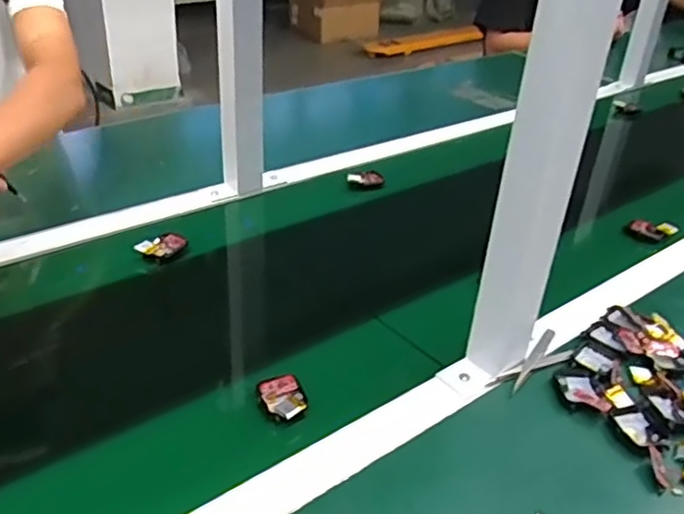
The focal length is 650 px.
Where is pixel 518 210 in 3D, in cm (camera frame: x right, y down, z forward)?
(13.7, -3.6, 50.8)

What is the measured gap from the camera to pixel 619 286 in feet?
5.54

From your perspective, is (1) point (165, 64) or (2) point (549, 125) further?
(1) point (165, 64)

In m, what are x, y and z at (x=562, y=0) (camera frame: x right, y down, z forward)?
(0.143, -0.167, 0.425)

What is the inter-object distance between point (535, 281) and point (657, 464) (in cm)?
16.5

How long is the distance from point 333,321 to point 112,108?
6.645 ft

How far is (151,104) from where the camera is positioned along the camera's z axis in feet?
8.81

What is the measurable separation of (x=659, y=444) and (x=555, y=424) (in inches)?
3.16

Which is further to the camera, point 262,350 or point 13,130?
point 262,350

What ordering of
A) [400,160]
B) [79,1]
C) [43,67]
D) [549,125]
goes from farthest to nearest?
[79,1], [400,160], [43,67], [549,125]

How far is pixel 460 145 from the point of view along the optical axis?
80.7 cm

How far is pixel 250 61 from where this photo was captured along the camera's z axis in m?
0.77

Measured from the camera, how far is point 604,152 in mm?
1339

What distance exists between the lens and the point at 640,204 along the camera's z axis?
49.08 inches

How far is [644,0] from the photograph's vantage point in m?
1.26

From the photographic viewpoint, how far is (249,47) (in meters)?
0.76

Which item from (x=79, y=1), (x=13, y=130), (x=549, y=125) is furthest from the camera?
(x=79, y=1)

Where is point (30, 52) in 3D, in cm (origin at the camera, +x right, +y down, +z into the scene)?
(-37.7, -24.7, 79.0)

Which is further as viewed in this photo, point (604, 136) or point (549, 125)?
point (604, 136)

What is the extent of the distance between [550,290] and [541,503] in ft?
4.18

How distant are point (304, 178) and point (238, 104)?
0.14 m

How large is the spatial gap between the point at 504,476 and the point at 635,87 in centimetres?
107.8

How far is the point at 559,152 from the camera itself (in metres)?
0.47
